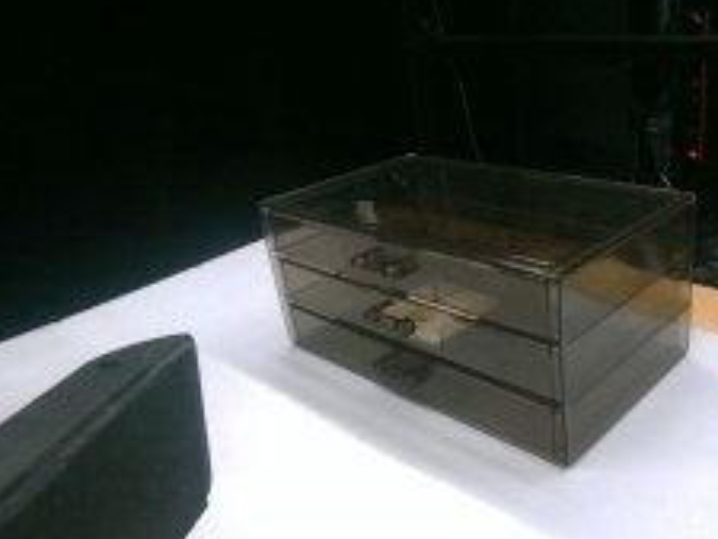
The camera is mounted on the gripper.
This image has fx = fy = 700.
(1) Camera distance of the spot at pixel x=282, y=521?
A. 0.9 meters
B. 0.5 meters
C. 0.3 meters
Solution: C. 0.3 meters
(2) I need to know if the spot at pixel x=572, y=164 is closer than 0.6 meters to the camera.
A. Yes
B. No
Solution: B. No
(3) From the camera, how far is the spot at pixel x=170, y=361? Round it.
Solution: 0.1 meters.
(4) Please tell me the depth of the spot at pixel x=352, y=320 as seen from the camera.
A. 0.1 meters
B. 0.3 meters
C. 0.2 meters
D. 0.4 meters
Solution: D. 0.4 meters
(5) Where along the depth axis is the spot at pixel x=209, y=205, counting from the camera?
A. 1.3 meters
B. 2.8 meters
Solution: A. 1.3 meters
